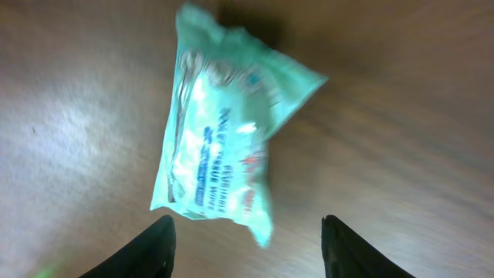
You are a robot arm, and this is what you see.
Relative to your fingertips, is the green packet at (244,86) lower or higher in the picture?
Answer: Higher.
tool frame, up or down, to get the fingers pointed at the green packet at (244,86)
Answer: Up.
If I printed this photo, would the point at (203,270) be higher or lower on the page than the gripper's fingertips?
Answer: Lower.
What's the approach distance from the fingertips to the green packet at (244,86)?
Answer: 4.2cm.
